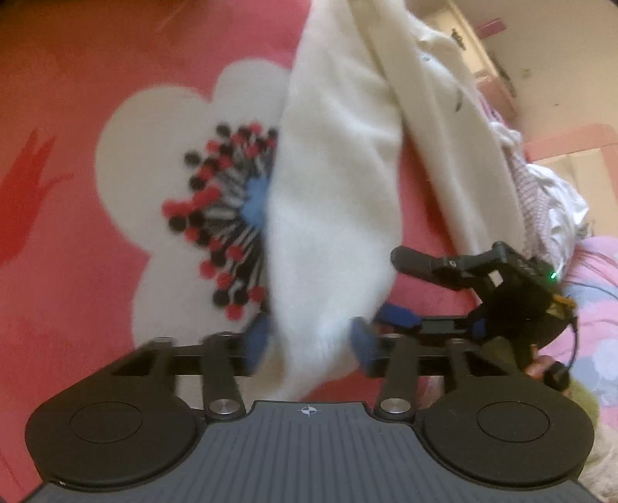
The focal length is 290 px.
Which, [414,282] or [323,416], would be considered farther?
[414,282]

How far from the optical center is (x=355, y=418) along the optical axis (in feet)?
0.20

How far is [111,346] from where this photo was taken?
0.11m

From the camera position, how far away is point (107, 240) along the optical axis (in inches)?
4.72

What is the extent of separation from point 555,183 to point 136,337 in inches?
37.81

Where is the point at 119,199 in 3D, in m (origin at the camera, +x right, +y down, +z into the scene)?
(-0.101, -0.030, 0.126)

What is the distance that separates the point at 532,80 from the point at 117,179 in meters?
1.75

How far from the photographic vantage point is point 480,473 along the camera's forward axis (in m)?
0.04

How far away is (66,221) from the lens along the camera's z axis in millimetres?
106

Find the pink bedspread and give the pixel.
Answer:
(58, 96)

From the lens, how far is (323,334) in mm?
168

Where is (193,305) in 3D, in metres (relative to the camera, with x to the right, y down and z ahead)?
(-0.063, 0.025, 0.144)

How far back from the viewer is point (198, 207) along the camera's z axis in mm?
153

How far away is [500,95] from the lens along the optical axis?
3.025 feet

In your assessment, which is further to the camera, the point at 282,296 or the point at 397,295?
the point at 397,295

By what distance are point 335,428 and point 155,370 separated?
2.25 inches

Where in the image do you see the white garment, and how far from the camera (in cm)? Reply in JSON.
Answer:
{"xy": [331, 201], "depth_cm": 20.6}

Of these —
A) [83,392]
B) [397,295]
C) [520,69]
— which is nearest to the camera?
[83,392]

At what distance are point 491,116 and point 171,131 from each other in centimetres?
89.2
